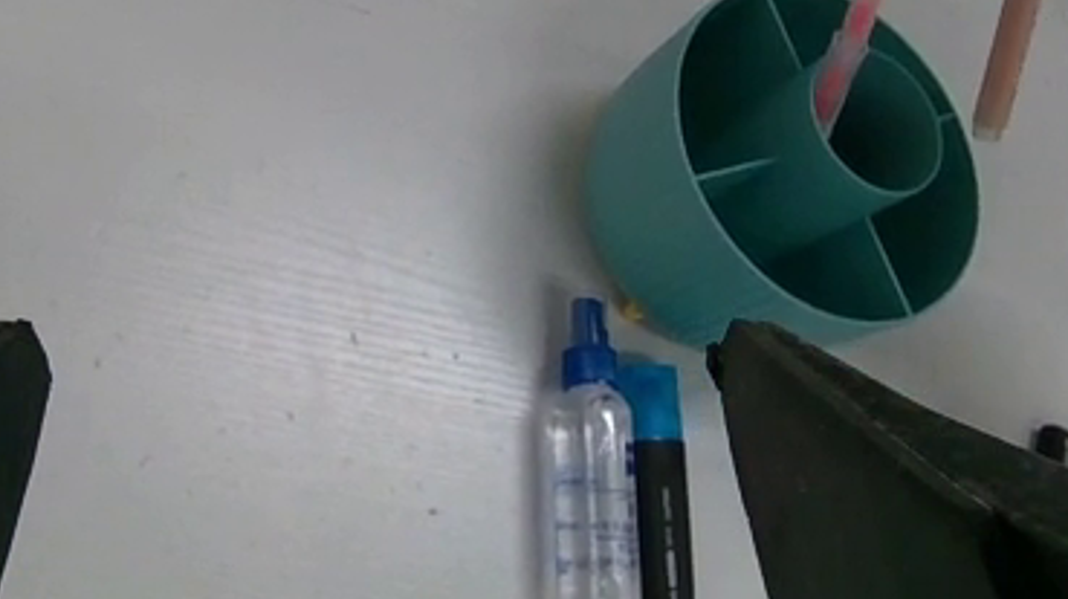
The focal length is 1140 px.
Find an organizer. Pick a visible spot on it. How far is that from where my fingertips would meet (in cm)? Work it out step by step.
Where the fingertips would meet: pixel (380, 344), depth ≈ 14.9 cm
Organizer: pixel (785, 163), depth ≈ 42.1 cm
Ahead = object depth − fingertip depth = 42.1 − 14.9 = 27.2 cm
Right of the fingertips ≈ 14.0 cm
Down from the fingertips ≈ -3.8 cm
Straight-line distance = √(ahead² + right² + down²) = √(27.2² + 14.0² + (-3.8)²) = 30.8 cm
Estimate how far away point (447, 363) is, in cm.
45.1
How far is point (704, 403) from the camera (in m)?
0.489
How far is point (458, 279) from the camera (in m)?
0.465
